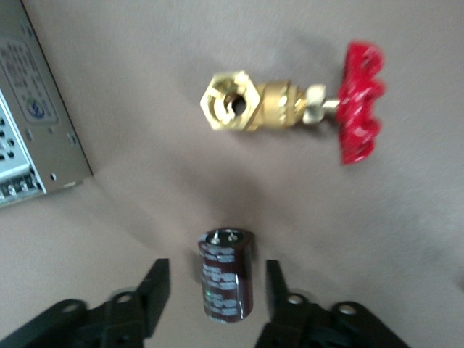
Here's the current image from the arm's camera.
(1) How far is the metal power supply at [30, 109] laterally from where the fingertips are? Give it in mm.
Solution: left 97 millimeters
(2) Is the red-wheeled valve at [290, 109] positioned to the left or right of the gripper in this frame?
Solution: right
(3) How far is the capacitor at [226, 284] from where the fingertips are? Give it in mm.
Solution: 20 millimeters
